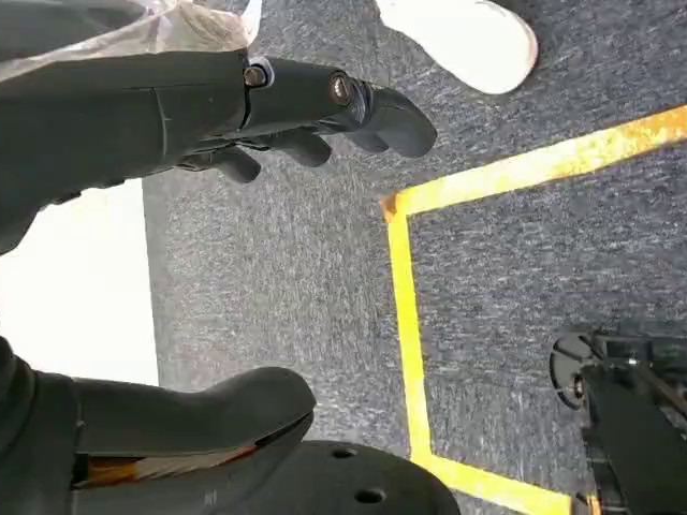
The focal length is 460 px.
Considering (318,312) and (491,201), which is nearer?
(491,201)

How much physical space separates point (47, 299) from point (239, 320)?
2.472 ft

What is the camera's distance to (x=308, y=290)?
0.957m

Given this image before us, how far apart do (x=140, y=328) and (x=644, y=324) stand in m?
1.559

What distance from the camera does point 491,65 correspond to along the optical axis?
0.601 m

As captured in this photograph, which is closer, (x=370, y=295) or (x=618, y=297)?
(x=618, y=297)

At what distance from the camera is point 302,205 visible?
961mm

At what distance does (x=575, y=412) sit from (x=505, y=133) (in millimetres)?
363

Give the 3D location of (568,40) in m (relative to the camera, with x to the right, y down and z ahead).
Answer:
(0.266, -0.259, 0.563)

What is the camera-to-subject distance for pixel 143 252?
64.98 inches

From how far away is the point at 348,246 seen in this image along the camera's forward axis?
2.821 ft

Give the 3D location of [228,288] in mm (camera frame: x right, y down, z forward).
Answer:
(-310, 82, 1214)

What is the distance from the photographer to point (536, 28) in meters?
0.587

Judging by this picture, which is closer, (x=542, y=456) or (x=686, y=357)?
(x=686, y=357)

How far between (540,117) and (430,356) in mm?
376

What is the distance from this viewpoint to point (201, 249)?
4.326 feet

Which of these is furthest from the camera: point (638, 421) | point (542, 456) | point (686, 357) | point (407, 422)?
point (407, 422)

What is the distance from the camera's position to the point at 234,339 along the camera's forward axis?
1.200 m

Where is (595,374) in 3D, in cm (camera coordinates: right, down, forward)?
(25.3, 11.9, 48.0)

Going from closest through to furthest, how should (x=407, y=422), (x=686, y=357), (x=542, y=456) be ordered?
(x=686, y=357) < (x=542, y=456) < (x=407, y=422)

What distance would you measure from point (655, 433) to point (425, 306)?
17.06 inches

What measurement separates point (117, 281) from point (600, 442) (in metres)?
1.613

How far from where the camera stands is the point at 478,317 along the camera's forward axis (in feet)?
2.184
